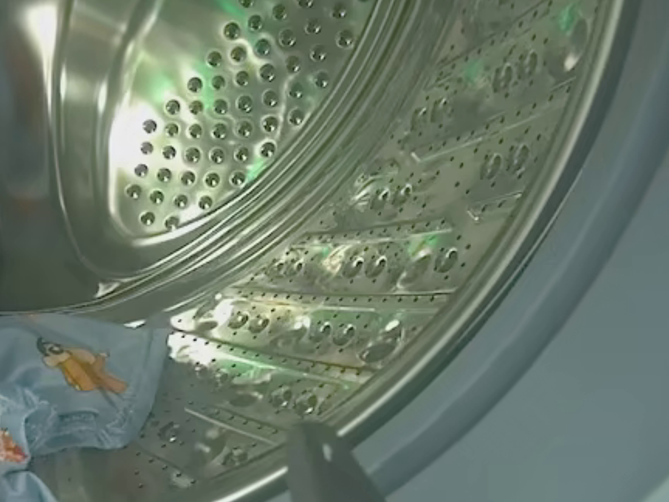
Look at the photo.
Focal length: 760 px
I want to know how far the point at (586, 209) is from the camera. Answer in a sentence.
The point at (586, 209) is at a depth of 18.3 cm.
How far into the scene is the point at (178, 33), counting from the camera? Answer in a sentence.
Along the camera's viewing axis, the point at (178, 33) is 40.5 cm out.
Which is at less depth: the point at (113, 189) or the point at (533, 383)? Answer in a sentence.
In the comparison between the point at (113, 189) and the point at (533, 383), the closer to the camera is the point at (533, 383).
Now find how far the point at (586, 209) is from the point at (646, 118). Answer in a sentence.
distance from the point at (646, 118) to the point at (586, 209) is roughly 2.3 cm
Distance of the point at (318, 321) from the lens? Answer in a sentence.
From where the picture was taken, the point at (318, 321) is about 40.9 cm away.
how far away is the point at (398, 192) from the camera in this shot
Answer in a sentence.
The z-distance from the camera to the point at (398, 192) is 43.4 cm.
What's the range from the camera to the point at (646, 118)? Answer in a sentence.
From the lens, the point at (646, 118) is about 16.9 cm away.
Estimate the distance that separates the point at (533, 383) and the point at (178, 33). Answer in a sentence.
distance from the point at (533, 383) to the point at (178, 33) is roughly 29.2 cm
